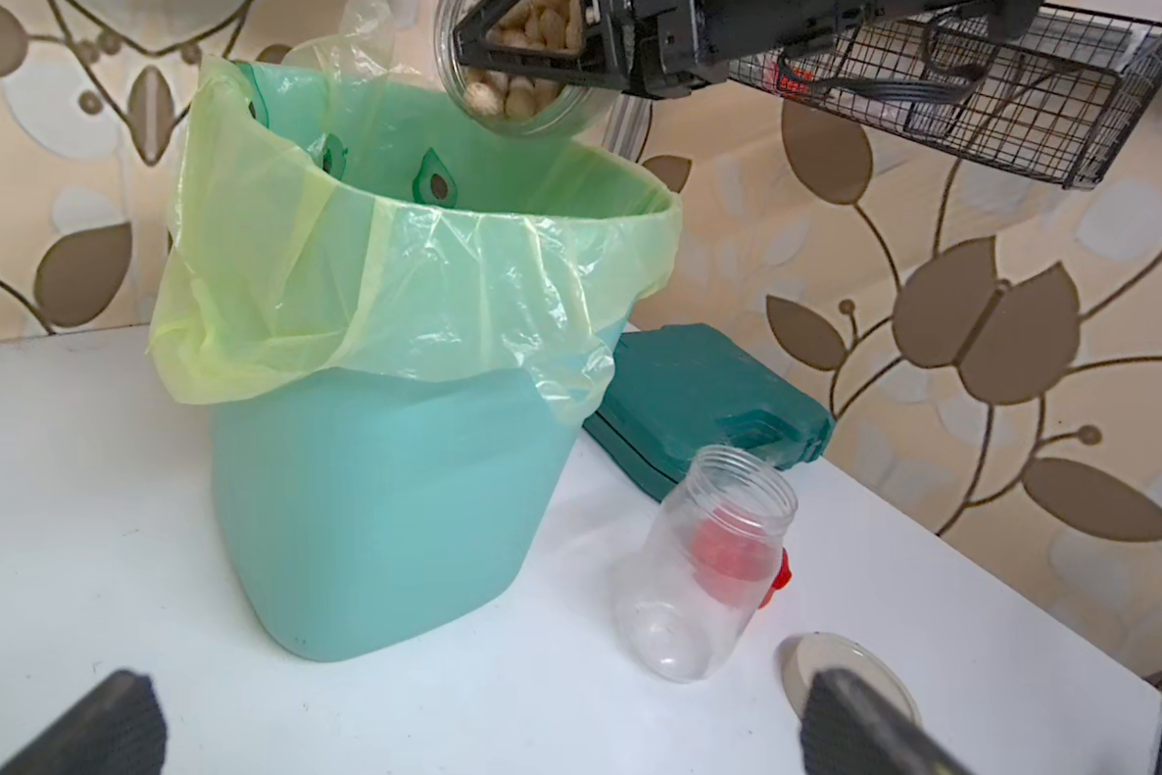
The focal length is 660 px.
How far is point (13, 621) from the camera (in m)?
0.343
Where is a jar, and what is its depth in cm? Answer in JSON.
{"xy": [698, 575], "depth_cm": 38.4}
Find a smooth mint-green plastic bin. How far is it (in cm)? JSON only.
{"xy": [391, 330], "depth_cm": 24.1}
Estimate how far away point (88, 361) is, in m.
0.531
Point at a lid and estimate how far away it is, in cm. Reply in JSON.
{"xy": [692, 392], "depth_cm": 62.9}
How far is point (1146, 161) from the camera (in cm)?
54.9
